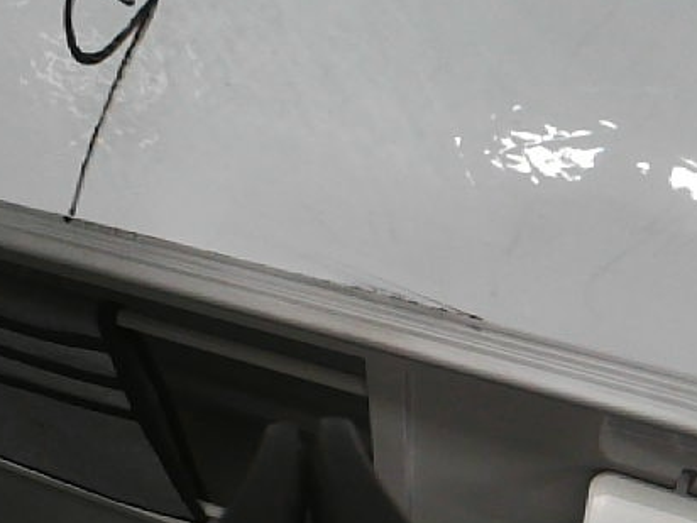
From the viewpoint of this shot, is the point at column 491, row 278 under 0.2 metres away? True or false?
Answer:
false
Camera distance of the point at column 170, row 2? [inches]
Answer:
It's roughly 12.1 inches from the lens.
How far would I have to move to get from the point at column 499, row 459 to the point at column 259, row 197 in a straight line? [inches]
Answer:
Best guess: 8.0 inches.
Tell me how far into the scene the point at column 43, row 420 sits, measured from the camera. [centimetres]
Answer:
Close to 60.1 centimetres.
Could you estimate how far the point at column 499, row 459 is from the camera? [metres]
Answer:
It's 0.427 metres away.
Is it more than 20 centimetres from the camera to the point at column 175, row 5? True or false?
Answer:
true
